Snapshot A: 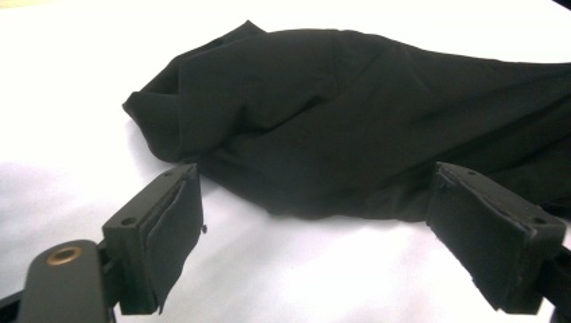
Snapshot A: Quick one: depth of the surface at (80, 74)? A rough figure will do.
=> It's about 188 millimeters away.
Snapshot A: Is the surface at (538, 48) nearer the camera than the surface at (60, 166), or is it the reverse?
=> The surface at (60, 166) is closer.
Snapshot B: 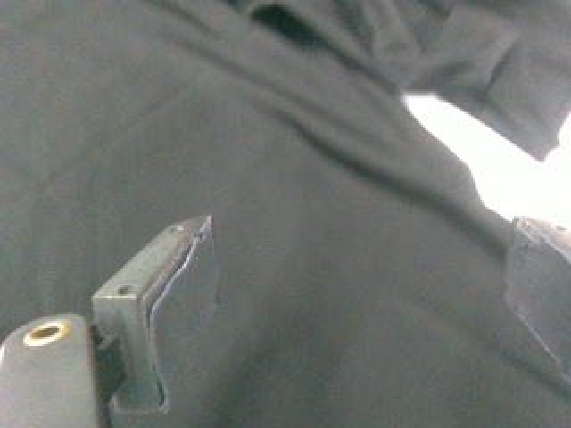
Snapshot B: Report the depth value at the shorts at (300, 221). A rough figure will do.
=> I'd estimate 163 millimeters.
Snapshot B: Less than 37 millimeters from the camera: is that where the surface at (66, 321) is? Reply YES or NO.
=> NO
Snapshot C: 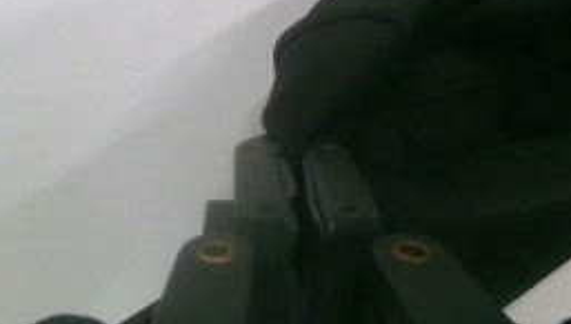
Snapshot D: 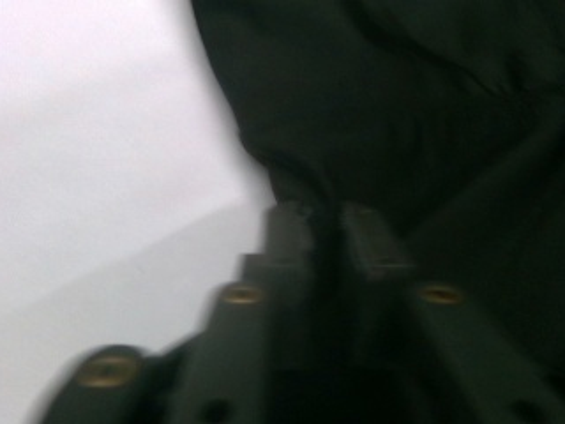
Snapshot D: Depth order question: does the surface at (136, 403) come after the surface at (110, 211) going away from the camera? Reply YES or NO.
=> NO
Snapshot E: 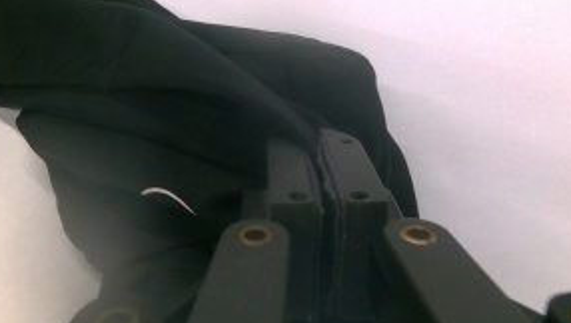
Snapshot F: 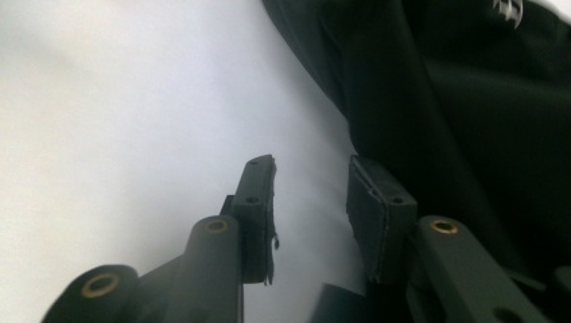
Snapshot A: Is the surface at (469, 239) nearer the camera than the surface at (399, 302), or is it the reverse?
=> The surface at (469, 239) is closer to the camera.
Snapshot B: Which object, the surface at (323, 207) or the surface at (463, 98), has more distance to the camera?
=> That's the surface at (463, 98).
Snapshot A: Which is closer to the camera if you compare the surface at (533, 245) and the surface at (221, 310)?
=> The surface at (533, 245) is the nearer one.
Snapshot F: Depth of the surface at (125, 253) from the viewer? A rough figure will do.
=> Its depth is about 114 millimeters.
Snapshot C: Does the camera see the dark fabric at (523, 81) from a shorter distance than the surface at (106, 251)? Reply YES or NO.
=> NO
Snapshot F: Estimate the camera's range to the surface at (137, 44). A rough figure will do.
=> It's roughly 164 millimeters from the lens.
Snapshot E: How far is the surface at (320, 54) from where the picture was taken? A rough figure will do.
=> It's 169 millimeters away.
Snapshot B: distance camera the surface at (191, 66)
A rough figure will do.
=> Approximately 202 millimeters.
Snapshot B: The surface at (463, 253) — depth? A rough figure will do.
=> Roughly 158 millimeters from the viewpoint.
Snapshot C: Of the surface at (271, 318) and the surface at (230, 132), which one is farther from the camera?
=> The more distant is the surface at (230, 132).
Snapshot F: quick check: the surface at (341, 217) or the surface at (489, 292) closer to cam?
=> The surface at (489, 292) is in front.
